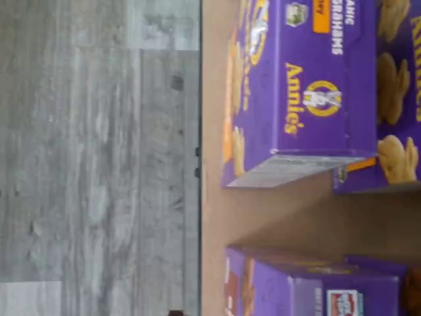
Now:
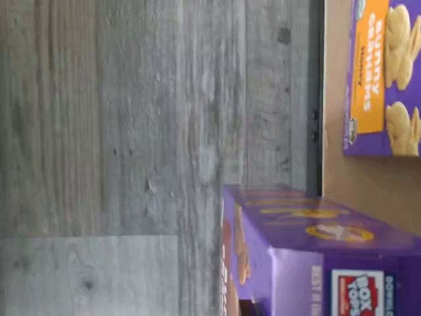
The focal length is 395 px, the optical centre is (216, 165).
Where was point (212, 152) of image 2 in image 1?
[103, 192]
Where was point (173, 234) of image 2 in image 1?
[56, 280]
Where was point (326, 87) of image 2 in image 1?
[204, 124]
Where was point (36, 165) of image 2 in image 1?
out of view
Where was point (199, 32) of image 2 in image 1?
[95, 78]
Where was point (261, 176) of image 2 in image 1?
[154, 217]
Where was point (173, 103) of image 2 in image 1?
[65, 144]
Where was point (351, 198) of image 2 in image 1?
[230, 232]
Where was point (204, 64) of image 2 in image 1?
[99, 107]
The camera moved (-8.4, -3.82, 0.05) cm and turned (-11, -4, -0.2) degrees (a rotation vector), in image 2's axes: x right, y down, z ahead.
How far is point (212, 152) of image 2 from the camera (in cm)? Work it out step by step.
Match in image 1: (103, 192)
Lens distortion: small
Without the rotation = (103, 192) rotated by (11, 4, 0.2) degrees = (132, 116)
Shift in x = 132 - 212 = -80 px
Pixels from centre = 132 - 216 = -84 px
Depth = (focal length × move right - pixels from centre × move ahead) / shift = (395 × (-8.4) - (-84) × 0.05) / (-80) = (-3318 - (-4.2)) / (-80) = -3313.8 / (-80) = 41.4 cm
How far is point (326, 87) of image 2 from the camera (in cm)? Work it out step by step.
Match in image 1: (204, 124)
Lens distortion: small
Without the rotation = (204, 124) rotated by (11, 4, 0.2) degrees = (232, 45)
Shift in x = 232 - 326 = -94 px
Pixels from centre = 232 - 216 = 16 px
Depth = (focal length × move right - pixels from centre × move ahead) / shift = (395 × (-8.4) - 16 × 0.05) / (-94) = (-3318 - 0.8) / (-94) = -3318.8 / (-94) = 35.3 cm
